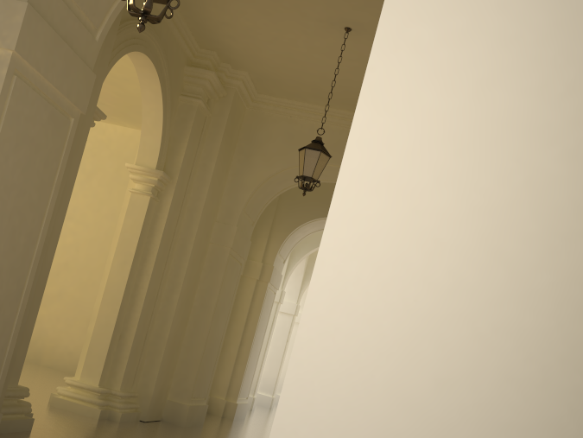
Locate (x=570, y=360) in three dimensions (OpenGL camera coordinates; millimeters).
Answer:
(402, -204, -1087)

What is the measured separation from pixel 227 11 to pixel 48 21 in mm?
5338

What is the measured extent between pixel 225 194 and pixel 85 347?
4.12 meters

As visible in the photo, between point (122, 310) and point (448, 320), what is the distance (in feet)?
39.5

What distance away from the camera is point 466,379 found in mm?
1099

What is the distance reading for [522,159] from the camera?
3.82 feet

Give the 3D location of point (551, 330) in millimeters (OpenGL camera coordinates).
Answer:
(378, -162, -1101)

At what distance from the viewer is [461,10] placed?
1.23 m

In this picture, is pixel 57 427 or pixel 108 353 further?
pixel 108 353

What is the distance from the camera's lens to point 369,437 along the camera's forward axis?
1098 millimetres

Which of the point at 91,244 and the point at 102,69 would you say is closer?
the point at 102,69

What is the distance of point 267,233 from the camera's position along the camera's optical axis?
758 inches

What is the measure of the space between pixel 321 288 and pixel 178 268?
12771mm

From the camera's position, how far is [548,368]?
3.57ft

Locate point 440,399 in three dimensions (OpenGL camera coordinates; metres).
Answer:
(0.22, -0.26, -1.10)

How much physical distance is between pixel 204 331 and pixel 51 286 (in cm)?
718

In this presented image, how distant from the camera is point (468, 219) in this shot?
1.15 meters

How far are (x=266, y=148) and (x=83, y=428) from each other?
22.3ft

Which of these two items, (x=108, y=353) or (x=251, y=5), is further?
(x=108, y=353)

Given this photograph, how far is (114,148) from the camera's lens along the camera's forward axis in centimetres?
2047

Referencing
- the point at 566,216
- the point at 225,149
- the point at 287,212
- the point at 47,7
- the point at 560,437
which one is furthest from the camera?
the point at 287,212

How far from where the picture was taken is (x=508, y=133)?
46.3 inches

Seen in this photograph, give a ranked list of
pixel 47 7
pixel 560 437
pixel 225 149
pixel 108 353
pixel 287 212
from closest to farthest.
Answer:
pixel 560 437
pixel 47 7
pixel 108 353
pixel 225 149
pixel 287 212
